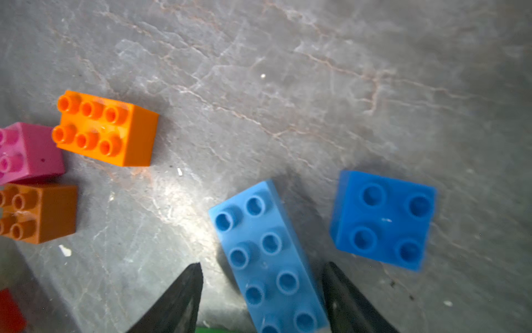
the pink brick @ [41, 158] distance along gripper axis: 4.6 cm
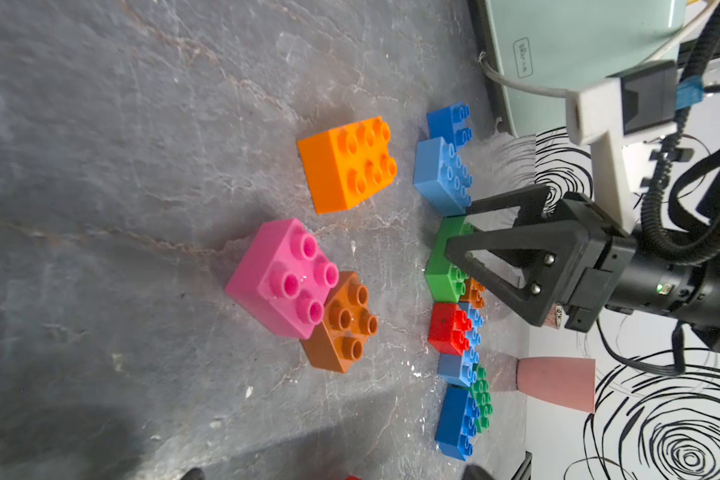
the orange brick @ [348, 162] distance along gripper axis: 9.5 cm
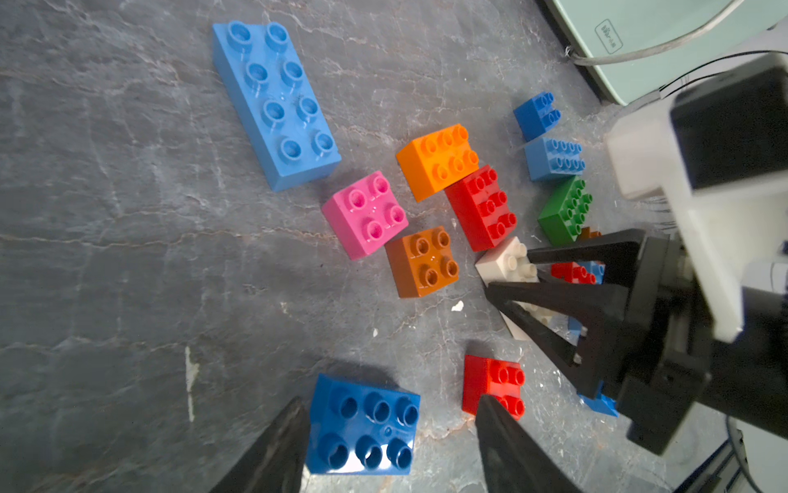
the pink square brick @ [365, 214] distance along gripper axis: 6.6 cm
